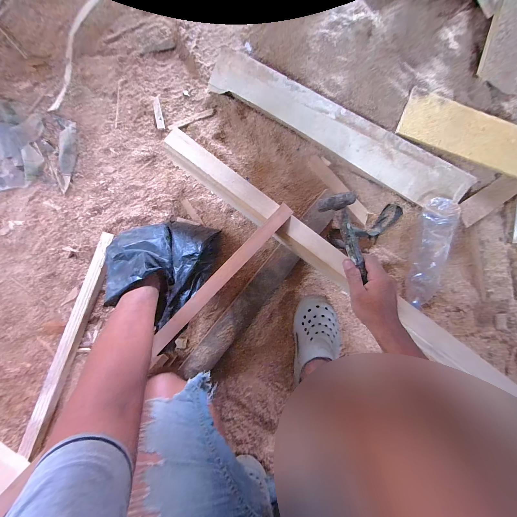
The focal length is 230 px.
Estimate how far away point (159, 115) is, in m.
0.619
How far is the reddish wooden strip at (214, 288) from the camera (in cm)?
46.3
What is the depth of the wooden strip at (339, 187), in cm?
65.1
